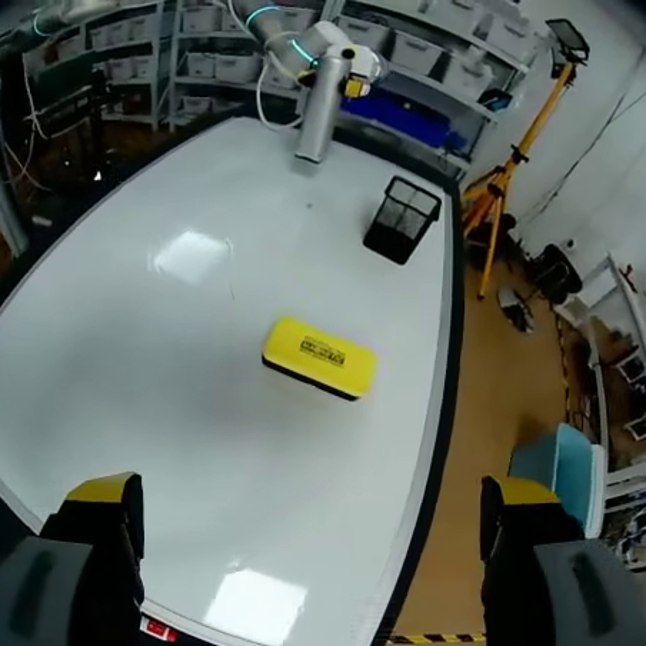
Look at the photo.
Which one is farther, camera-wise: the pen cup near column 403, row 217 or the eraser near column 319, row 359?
pen cup

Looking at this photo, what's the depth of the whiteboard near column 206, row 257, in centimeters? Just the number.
35

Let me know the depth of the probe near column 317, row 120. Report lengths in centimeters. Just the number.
37

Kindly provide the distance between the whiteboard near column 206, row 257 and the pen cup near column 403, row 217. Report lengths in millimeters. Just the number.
264

